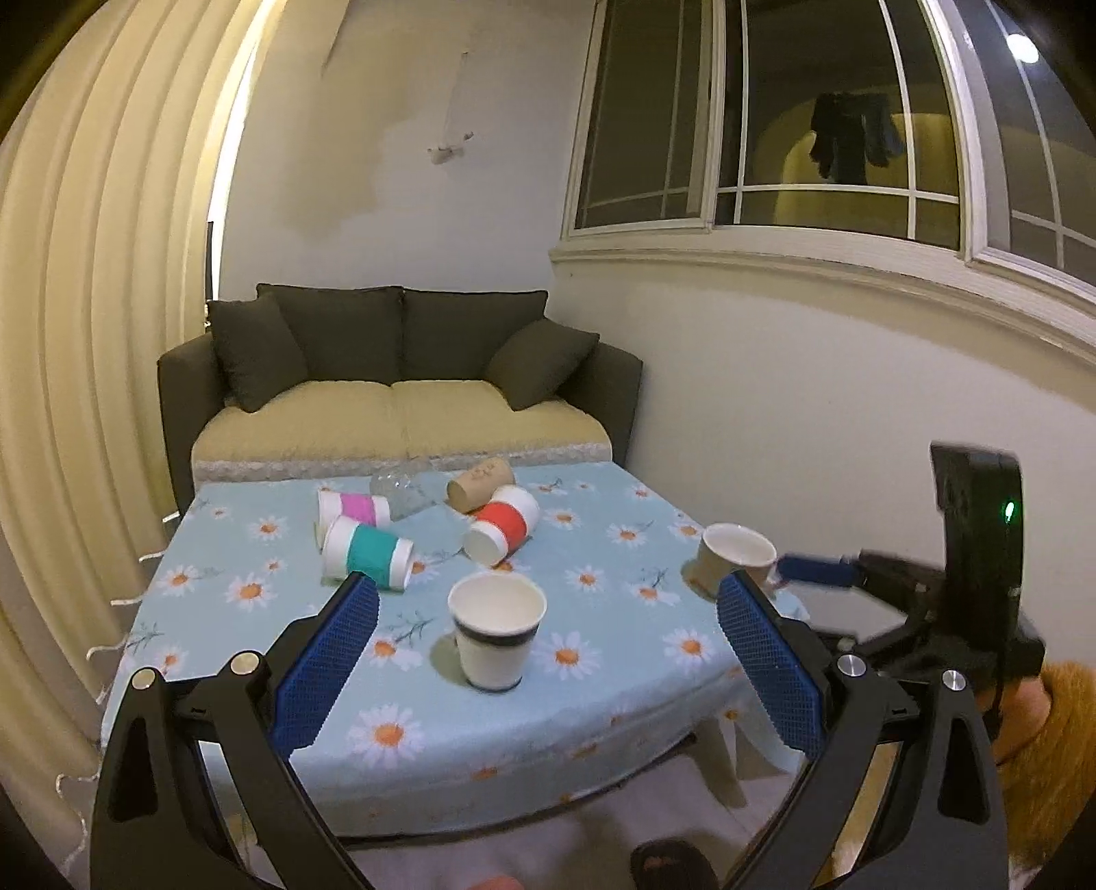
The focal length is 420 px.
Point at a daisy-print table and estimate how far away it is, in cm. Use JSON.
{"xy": [217, 622], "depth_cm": 30.6}
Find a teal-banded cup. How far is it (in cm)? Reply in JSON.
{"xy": [367, 552], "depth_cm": 40.0}
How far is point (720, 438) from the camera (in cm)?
95.7
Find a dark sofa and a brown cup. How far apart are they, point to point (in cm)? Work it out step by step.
Dark sofa: at (398, 384), depth ≈ 133.9 cm
Brown cup: at (480, 483), depth ≈ 59.9 cm
Offset in the image plane ≈ 49.7 cm
Depth offset = 133.9 - 59.9 = 74.0 cm
Total distance = √(offset in the image plane² + depth offset²) = √(49.7² + 74.0²) = 89.1 cm
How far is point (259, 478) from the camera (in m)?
0.821
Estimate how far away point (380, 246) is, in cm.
134.6
